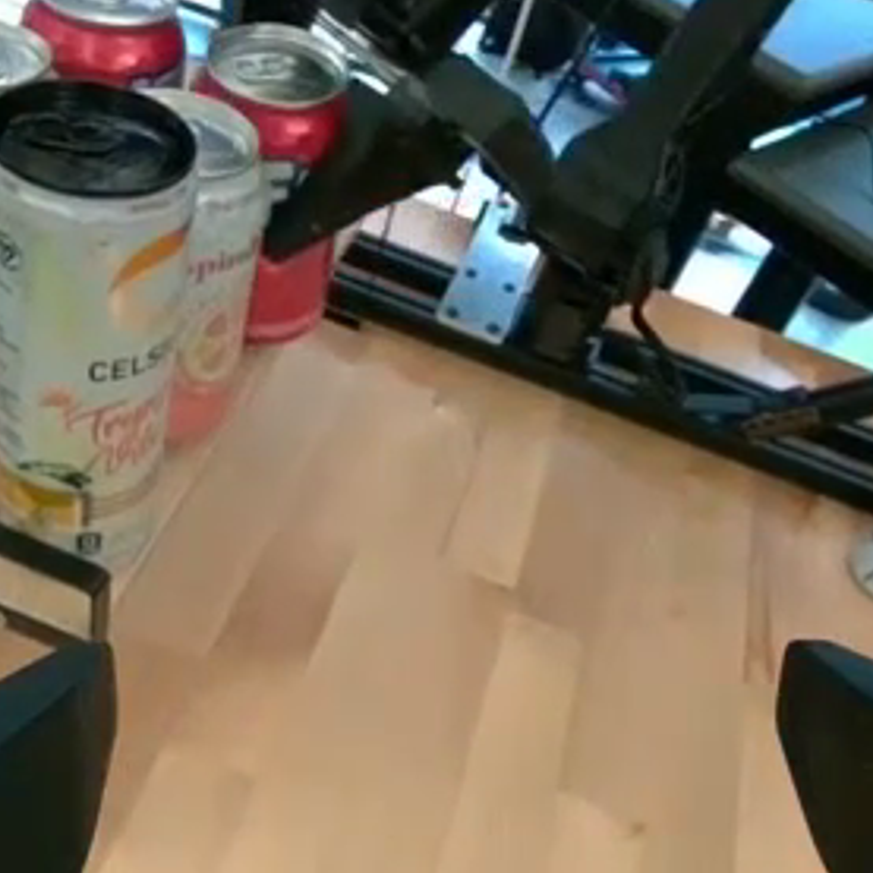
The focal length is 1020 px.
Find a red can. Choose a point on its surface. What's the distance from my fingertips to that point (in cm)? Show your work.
Where the fingertips would meet: at (437, 684), depth ≈ 11.0 cm
Red can: at (105, 7), depth ≈ 34.8 cm
Ahead = object depth − fingertip depth = 34.8 − 11.0 = 23.8 cm
Right of the fingertips ≈ -9.2 cm
Down from the fingertips ≈ -19.0 cm
Total distance = √(ahead² + right² + down²) = √(23.8² + (-9.2)² + (-19.0)²) = 31.8 cm
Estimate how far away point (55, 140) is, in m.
0.257
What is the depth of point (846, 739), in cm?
9.2
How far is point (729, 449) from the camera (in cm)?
70.8
